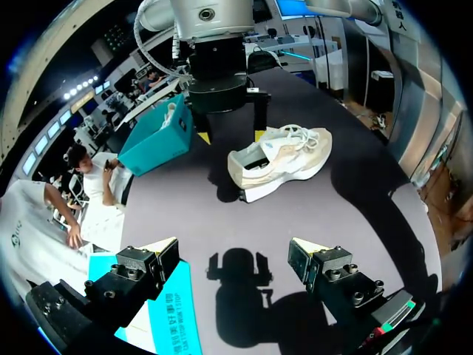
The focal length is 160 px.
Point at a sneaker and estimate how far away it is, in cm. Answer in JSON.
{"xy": [281, 158], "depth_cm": 30.0}
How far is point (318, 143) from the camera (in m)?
0.322
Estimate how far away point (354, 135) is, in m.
0.370
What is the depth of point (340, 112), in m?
0.443
